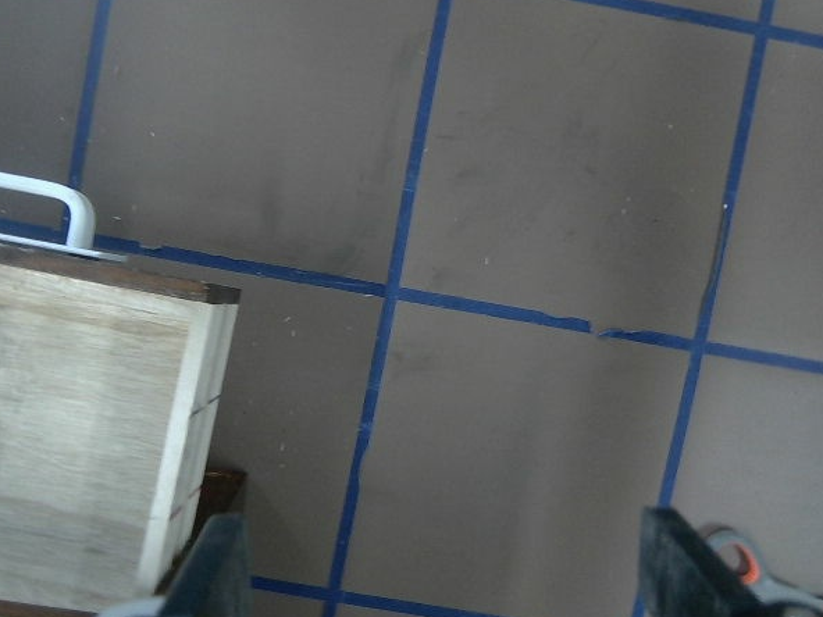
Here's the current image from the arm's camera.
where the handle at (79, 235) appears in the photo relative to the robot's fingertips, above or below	Above.
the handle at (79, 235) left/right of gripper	Left.
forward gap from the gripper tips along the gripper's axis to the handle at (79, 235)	17.3 centimetres.
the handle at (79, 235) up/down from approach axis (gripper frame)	Up by 7.0 centimetres.
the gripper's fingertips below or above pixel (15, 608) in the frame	Above.
